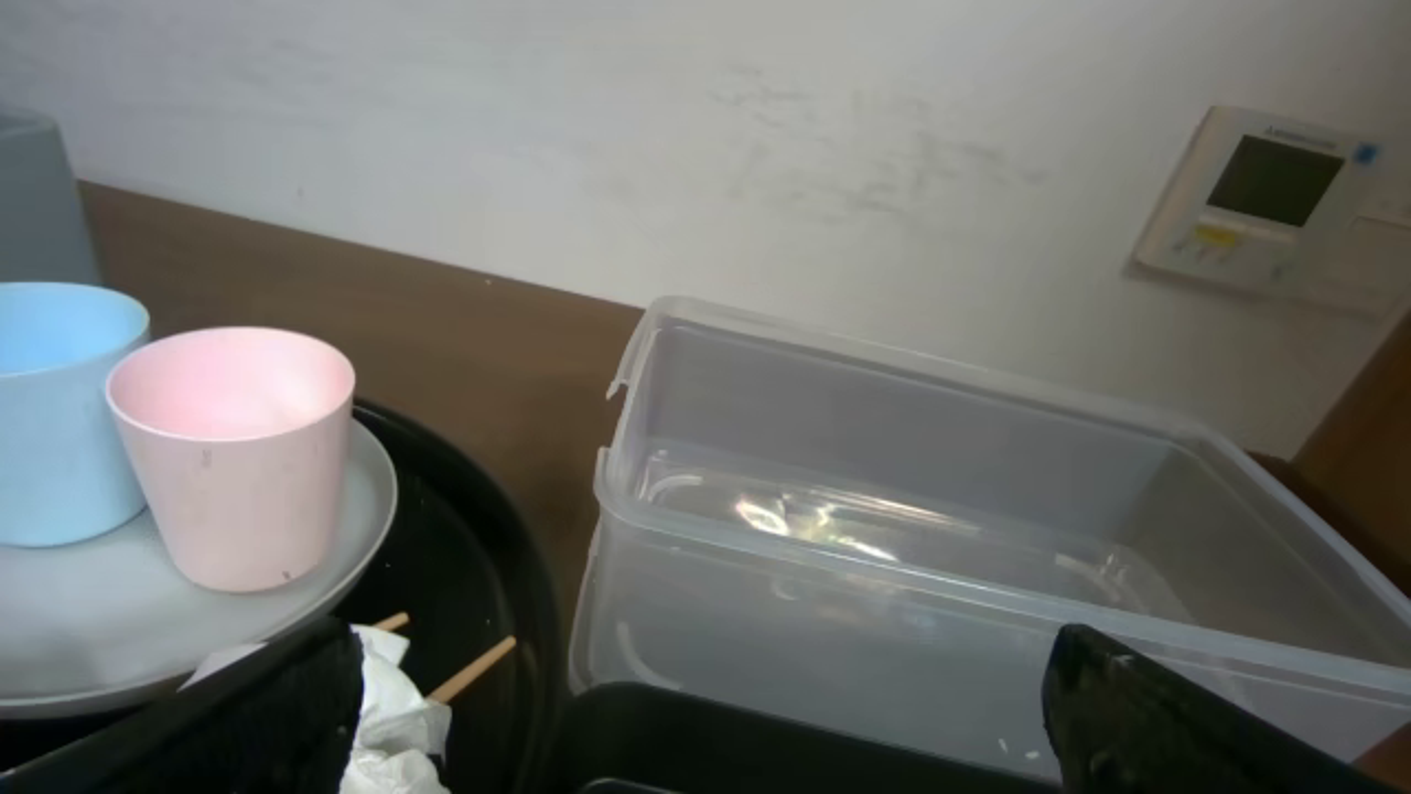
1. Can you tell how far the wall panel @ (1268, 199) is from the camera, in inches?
21.6
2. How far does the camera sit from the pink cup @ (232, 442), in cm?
23.5
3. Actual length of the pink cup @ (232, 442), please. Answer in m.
0.104
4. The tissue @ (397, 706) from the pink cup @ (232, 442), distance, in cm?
10.4
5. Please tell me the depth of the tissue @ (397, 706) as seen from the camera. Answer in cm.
20.9
